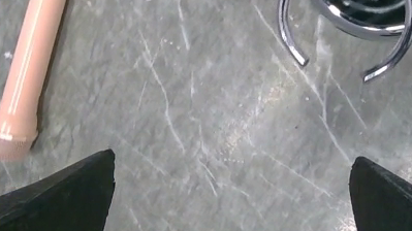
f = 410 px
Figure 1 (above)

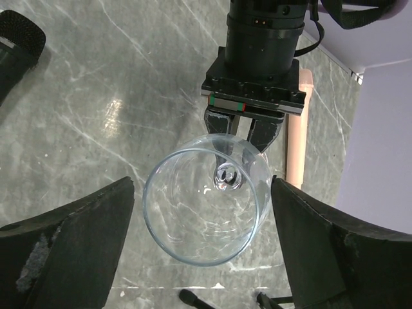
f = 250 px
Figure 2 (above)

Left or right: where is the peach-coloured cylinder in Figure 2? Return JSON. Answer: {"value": "right"}
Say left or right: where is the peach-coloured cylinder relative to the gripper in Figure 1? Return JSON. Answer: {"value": "left"}
